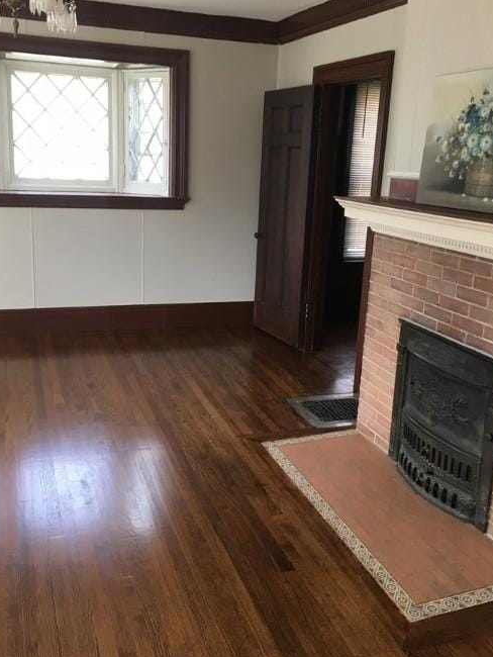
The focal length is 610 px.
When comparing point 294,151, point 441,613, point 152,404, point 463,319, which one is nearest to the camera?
point 441,613

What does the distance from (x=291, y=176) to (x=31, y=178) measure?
2.13 m

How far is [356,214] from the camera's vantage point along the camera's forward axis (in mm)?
3165

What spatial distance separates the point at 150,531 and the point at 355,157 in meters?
4.21

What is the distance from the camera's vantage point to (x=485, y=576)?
234 centimetres

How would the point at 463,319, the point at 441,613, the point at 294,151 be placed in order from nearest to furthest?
the point at 441,613, the point at 463,319, the point at 294,151

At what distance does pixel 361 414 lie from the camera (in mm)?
3513

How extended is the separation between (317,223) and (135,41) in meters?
2.03

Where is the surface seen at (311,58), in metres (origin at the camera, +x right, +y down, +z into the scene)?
(0.50, -2.06, 4.58)

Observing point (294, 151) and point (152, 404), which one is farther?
point (294, 151)

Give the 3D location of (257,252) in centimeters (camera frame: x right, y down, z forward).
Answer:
(9, -68, 543)

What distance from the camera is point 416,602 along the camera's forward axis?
7.22 feet

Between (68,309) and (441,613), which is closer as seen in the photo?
(441,613)

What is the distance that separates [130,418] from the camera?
3578 millimetres

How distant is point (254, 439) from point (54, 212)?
2625mm

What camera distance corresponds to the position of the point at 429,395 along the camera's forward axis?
2867 millimetres

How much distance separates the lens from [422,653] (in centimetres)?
204

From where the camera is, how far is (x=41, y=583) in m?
2.22

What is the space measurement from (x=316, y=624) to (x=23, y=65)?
4.46m

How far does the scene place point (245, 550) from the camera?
2.47 meters

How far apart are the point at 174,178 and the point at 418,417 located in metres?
3.05

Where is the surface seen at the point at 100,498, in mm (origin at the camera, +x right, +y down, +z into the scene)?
(-661, 769, 2768)

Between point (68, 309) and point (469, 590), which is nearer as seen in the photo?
point (469, 590)
